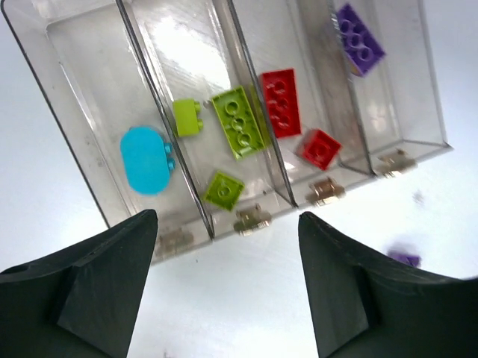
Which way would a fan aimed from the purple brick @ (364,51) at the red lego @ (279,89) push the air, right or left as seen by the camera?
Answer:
left
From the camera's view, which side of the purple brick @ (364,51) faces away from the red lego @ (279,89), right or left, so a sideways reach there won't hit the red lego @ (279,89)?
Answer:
right
